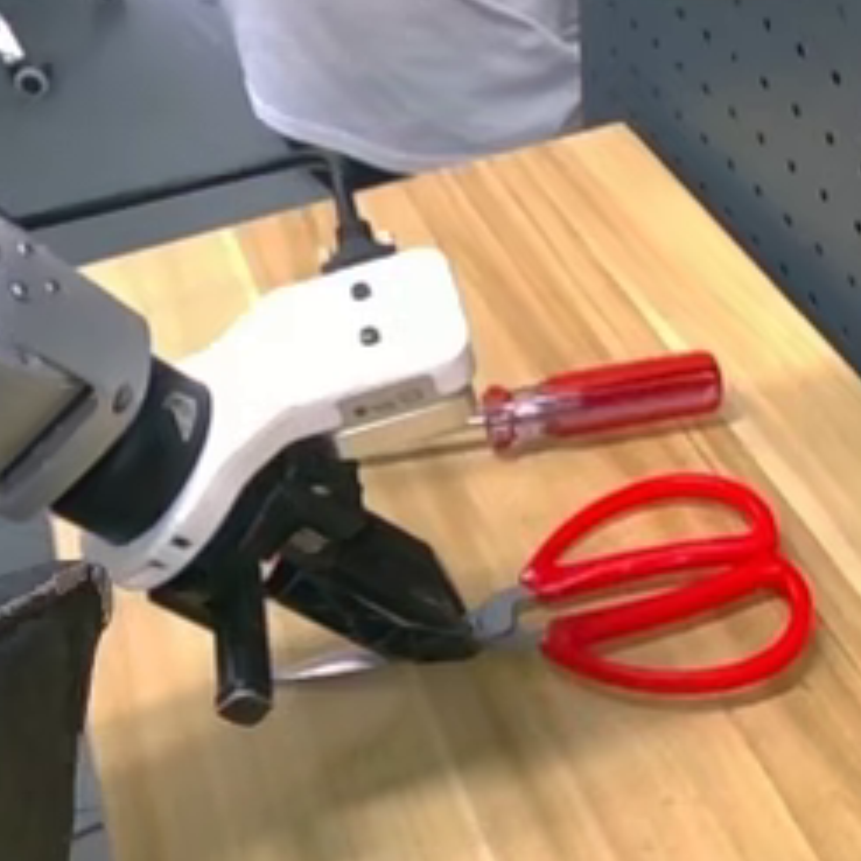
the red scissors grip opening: 3.4 inches.
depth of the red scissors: 17.0 inches.
